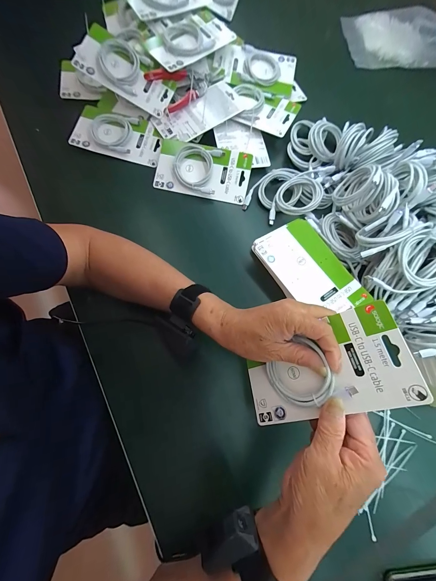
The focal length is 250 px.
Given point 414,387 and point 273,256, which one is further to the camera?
point 273,256

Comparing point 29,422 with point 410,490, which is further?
point 410,490

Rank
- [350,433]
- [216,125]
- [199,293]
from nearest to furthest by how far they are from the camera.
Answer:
[350,433]
[199,293]
[216,125]

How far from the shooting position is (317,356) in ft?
0.878

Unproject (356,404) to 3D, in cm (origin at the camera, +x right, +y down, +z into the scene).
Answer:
(14.0, 11.6, 25.2)

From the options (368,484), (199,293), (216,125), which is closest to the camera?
(368,484)

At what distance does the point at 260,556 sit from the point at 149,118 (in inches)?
27.21

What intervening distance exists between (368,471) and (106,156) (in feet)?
2.074

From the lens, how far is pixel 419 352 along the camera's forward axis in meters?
0.359

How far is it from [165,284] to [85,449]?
0.753 ft

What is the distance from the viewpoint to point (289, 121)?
50.9 cm

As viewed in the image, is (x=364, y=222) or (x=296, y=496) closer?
(x=296, y=496)

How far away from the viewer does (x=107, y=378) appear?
0.433 m

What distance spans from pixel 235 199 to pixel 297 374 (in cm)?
33.9

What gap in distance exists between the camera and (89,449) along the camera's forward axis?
0.322 metres

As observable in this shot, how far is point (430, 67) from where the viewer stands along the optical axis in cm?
61.3

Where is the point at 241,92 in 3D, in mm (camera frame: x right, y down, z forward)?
(48, -414, 521)

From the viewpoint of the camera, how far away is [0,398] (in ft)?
0.672

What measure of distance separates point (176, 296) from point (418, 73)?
833 mm

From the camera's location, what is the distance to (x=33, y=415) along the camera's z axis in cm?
23.4

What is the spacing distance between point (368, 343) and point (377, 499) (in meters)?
0.251

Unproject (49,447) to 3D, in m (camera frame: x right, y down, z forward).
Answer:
(-0.164, 0.153, 0.243)

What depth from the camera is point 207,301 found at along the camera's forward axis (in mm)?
319
